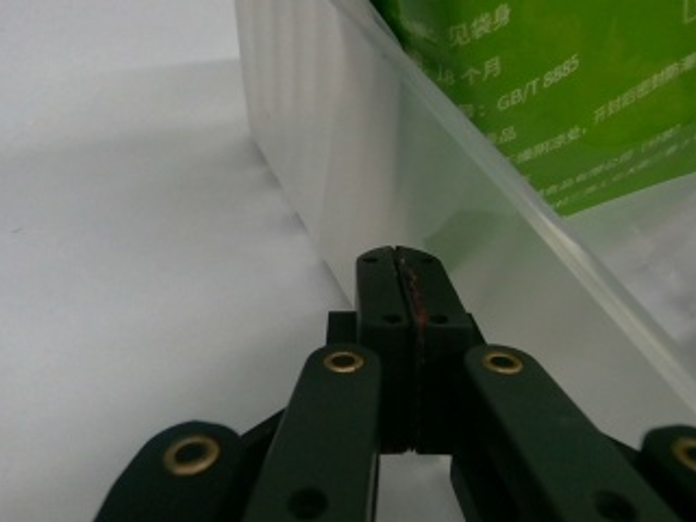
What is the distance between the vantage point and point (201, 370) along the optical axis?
142 mm

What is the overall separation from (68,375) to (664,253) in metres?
0.220

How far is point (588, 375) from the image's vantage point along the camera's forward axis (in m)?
0.070

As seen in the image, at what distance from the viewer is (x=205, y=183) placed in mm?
188

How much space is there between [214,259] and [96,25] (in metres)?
0.167

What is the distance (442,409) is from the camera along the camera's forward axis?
74 mm

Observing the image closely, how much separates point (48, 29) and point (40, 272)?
0.153 metres

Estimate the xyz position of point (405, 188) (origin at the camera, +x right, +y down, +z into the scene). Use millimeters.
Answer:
(12, -16, 102)

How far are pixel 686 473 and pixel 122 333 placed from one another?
5.61 inches

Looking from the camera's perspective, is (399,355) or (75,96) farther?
(75,96)

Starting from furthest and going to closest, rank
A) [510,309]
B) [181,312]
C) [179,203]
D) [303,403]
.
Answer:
1. [179,203]
2. [181,312]
3. [510,309]
4. [303,403]

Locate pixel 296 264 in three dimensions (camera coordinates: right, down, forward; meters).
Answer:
(-0.018, 0.001, 0.171)

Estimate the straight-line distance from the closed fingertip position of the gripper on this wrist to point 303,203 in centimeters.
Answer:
6.6

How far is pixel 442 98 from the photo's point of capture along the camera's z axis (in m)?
0.086

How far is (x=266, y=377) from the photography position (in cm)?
14.4

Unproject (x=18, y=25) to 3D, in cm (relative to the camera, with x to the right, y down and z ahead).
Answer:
(-16.4, -11.8, 23.4)

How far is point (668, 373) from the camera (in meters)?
0.056

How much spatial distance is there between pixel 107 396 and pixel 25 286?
0.162 feet

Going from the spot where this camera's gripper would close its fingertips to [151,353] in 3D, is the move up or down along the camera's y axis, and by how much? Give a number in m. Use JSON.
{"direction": "down", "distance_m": 0.020}

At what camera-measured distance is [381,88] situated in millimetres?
97

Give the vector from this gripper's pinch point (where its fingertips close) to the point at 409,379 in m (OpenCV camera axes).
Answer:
(0.000, 0.011, -0.041)

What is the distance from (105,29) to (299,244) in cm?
17.0

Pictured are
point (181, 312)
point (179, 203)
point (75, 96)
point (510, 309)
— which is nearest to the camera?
point (510, 309)

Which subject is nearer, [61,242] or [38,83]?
[61,242]

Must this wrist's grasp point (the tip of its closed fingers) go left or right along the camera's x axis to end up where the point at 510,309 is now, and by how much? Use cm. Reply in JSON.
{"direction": "right", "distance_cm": 1.8}

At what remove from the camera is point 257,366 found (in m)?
0.145

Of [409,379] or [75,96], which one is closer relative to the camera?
[409,379]
